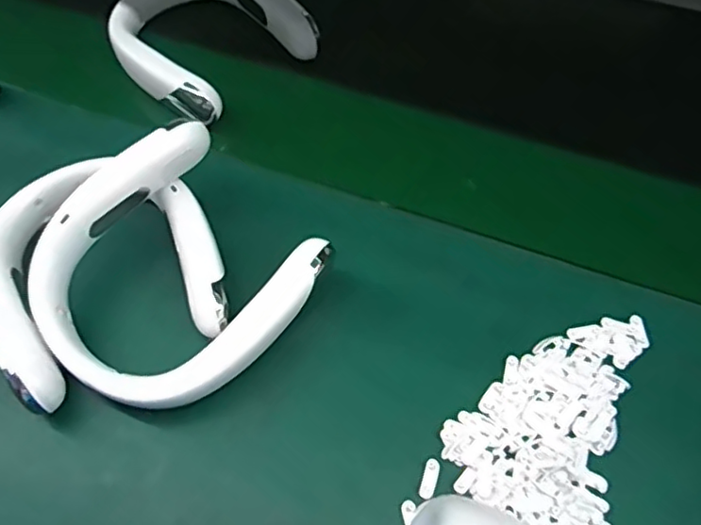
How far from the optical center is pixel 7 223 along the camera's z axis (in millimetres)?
520

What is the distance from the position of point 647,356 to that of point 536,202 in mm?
205

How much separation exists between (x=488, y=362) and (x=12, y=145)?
0.555 m

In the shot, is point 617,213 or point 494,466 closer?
point 494,466

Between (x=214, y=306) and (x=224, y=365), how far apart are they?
5.2cm

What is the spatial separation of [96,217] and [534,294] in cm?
36.6

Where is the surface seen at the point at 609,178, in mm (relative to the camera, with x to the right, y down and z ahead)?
(260, -85, 642)

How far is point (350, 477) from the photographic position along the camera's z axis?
1.490ft

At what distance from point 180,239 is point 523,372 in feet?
0.969

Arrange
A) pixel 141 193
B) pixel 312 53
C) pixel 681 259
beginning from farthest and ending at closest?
pixel 312 53 > pixel 681 259 > pixel 141 193

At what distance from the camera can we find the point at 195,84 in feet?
1.998

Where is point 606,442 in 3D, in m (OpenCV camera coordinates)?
(0.185, 0.131, 0.464)

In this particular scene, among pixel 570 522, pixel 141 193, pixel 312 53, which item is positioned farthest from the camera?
pixel 312 53

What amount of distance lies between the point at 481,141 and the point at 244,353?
1.187 feet

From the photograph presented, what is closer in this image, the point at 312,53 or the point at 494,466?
the point at 494,466

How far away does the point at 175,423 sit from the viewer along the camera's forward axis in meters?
0.474

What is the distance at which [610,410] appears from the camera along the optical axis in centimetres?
48.1

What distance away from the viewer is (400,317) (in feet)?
1.744

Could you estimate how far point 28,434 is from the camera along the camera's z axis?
0.468m

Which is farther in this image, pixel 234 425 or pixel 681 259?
pixel 681 259

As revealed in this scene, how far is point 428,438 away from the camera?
471 millimetres

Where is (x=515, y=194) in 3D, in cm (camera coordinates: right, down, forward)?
(17.5, -7.2, 67.1)

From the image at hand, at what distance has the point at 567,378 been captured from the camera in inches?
19.54
